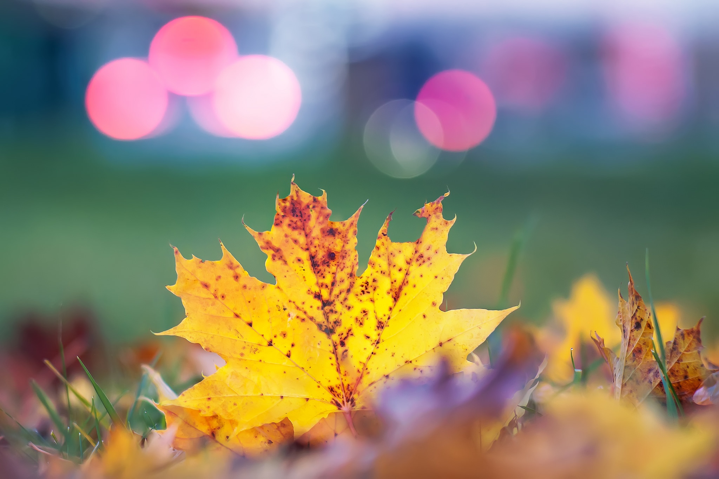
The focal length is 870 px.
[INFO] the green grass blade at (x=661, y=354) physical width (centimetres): 0.4
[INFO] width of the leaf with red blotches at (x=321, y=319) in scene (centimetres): 12.6
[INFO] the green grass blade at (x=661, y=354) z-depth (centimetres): 31.7
